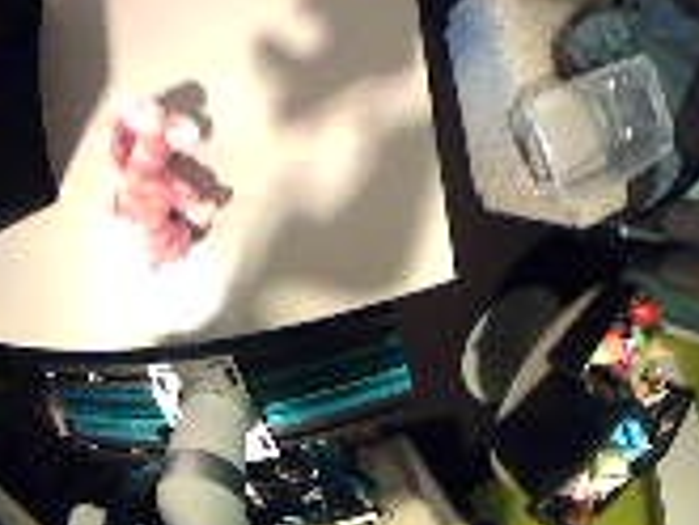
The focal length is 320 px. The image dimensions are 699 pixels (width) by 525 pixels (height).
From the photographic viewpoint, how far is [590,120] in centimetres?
76.2

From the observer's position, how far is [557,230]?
4.552 feet

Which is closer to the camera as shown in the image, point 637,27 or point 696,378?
point 637,27

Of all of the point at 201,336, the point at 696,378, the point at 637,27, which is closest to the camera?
the point at 201,336

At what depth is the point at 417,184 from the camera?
0.390 m

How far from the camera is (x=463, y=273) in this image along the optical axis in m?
1.332

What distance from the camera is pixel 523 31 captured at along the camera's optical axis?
2.114 feet

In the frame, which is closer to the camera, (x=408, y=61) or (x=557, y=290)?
(x=408, y=61)

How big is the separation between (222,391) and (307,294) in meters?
0.196

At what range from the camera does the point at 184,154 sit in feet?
1.101

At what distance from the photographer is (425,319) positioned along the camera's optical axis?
135.6 centimetres

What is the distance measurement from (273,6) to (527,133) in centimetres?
70.9

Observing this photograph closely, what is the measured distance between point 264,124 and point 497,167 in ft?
2.884

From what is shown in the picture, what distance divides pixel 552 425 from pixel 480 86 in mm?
1076

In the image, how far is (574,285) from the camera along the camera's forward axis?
1501 millimetres

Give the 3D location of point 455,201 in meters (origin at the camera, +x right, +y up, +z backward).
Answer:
(0.427, 0.239, -1.240)

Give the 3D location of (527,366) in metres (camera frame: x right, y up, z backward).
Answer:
(0.512, -0.352, -0.899)

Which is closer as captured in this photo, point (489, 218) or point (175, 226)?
point (175, 226)

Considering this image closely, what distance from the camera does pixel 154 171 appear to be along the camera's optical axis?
298 millimetres

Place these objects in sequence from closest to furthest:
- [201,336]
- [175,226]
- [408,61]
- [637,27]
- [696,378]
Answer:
[175,226] → [408,61] → [201,336] → [637,27] → [696,378]

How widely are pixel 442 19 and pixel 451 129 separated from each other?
1.619 feet

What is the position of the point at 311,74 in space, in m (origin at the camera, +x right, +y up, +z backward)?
(-0.055, 0.211, -0.332)
